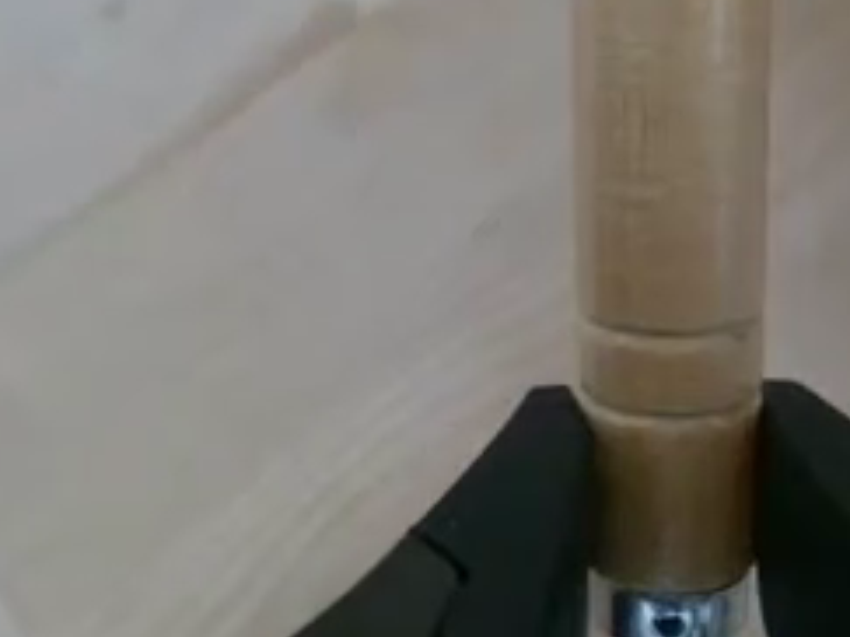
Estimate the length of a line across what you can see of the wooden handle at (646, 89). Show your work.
Actual span ≈ 1.5 cm
Edge pixels: (578, 89), (767, 89)
Span in pixels = 767 - 578 = 189 px
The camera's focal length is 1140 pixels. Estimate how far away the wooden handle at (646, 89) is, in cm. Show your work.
Depth = focal length × actual span / span in pixels = 1140 × 1.5 / 189 = 9.0 cm
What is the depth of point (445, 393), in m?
0.168
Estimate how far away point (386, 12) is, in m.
0.184
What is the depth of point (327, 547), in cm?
16.1
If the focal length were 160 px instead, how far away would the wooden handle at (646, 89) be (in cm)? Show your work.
Depth = focal length × actual span / span in pixels = 160 × 1.5 / 189 = 1.3 cm
